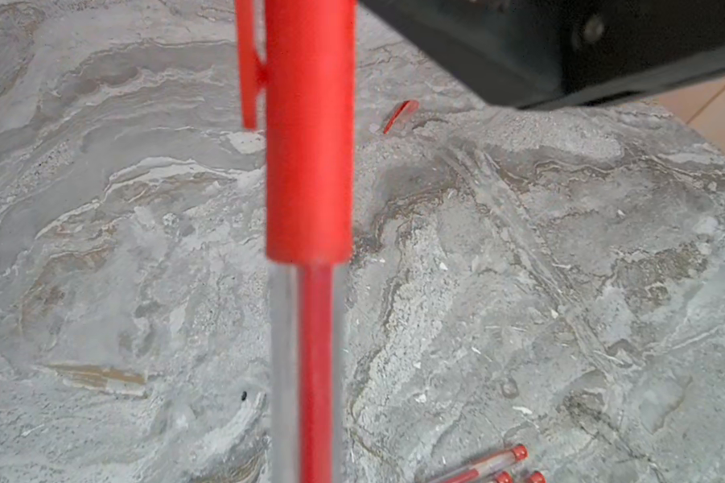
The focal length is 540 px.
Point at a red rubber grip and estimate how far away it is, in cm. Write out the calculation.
Position in the image: (326, 13)
Endpoints: (266, 118), (353, 118)
Size in the image = 353 - 266 = 87 px
Real size ~ 1.1 cm
Distance from the camera = focal length * real size / size in the image = 540 * 1.1 / 87 = 6.8 cm
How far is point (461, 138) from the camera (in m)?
0.453
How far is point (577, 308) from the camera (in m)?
0.386
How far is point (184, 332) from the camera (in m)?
0.301
